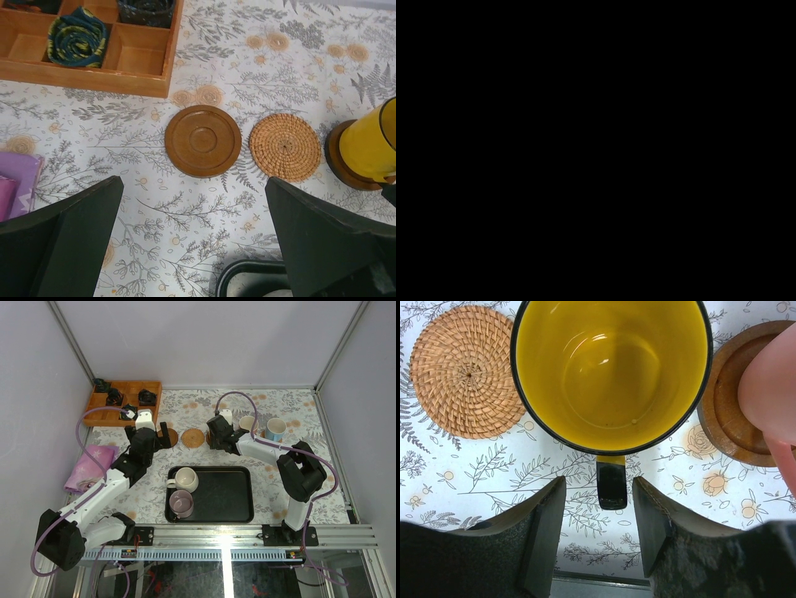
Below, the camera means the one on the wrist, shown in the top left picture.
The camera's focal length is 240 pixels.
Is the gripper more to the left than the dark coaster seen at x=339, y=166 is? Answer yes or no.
Yes
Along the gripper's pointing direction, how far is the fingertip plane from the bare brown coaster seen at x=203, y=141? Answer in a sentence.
The forward distance from the fingertips along the approach axis to the bare brown coaster seen at x=203, y=141 is 15.0 centimetres.
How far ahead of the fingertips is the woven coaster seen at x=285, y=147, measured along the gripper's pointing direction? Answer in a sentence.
Depth-wise, along the approach, the woven coaster seen at x=285, y=147 lies in front of the fingers by 14.8 centimetres.
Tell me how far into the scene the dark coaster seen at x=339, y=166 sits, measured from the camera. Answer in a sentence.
The range from the camera to the dark coaster seen at x=339, y=166 is 33.9 centimetres.
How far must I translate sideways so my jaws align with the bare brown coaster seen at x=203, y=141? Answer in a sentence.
Seen from the wrist camera, the bare brown coaster seen at x=203, y=141 is offset from the fingertips by 1.0 centimetres right.
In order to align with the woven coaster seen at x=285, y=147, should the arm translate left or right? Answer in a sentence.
Relative to the end effector, the woven coaster seen at x=285, y=147 falls on the right.
